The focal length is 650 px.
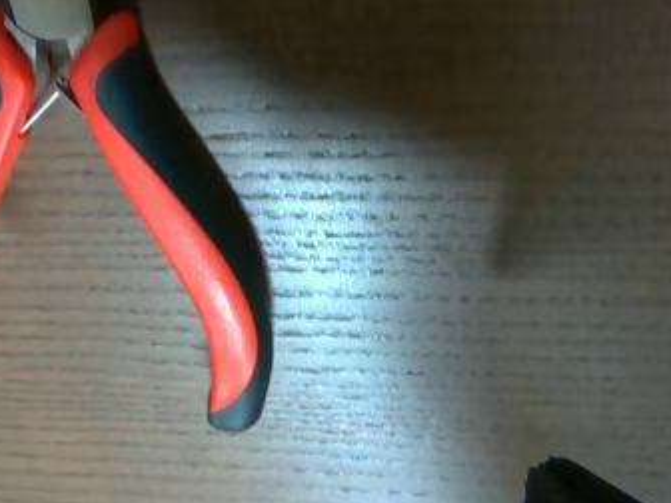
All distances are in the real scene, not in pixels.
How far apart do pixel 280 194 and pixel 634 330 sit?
0.07m

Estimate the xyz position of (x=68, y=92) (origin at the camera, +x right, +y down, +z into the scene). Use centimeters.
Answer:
(-4.3, -2.6, 10.1)

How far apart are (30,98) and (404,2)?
0.198 ft

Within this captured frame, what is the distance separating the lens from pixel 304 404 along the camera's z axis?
141 millimetres

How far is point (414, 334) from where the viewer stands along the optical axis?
0.13 metres

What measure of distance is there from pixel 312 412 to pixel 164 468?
4.0 centimetres

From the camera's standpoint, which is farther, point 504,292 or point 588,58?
point 504,292

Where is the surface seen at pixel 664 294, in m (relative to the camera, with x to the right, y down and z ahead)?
(0.060, 0.008, 0.129)

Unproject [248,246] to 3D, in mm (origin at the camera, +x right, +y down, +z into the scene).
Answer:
(-16, -1, 118)

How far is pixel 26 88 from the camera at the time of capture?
0.315 feet

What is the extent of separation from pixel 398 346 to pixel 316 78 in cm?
5.7

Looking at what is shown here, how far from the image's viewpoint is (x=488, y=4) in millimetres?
101

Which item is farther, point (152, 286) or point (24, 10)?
point (152, 286)

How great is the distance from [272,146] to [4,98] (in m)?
0.04

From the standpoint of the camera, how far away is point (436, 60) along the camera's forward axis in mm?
105

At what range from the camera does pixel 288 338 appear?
0.13 metres

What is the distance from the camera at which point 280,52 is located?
10.3 cm

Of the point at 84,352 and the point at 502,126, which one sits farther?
the point at 84,352

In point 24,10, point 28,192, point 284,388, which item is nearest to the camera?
point 24,10

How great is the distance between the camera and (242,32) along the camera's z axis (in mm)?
101

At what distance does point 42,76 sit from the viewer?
99 mm

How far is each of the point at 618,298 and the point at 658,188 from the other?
2.3 cm

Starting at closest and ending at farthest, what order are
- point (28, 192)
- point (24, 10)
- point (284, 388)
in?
point (24, 10)
point (28, 192)
point (284, 388)
